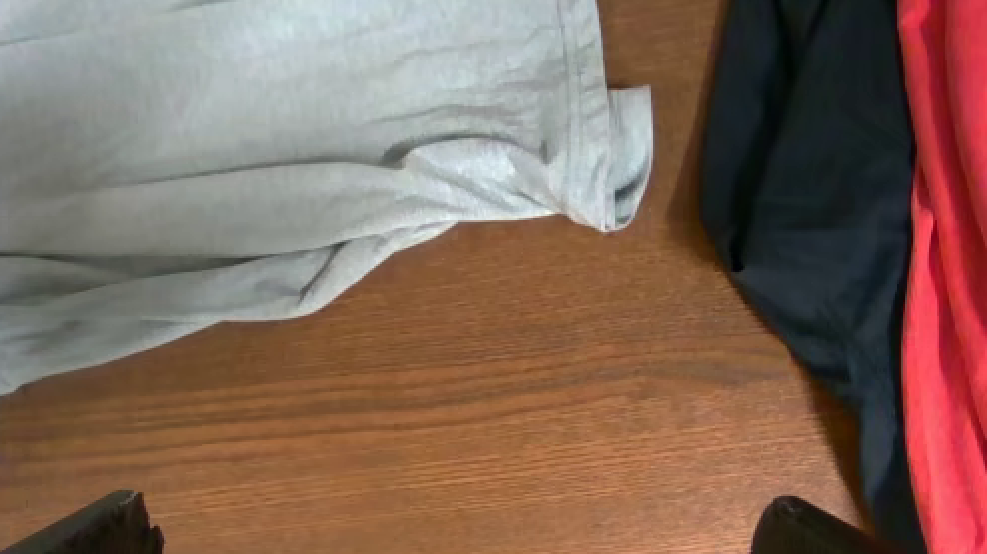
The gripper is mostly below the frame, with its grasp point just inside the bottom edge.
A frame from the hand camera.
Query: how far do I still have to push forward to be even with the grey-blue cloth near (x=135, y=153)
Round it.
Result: 30 centimetres
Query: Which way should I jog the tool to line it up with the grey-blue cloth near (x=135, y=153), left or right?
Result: left
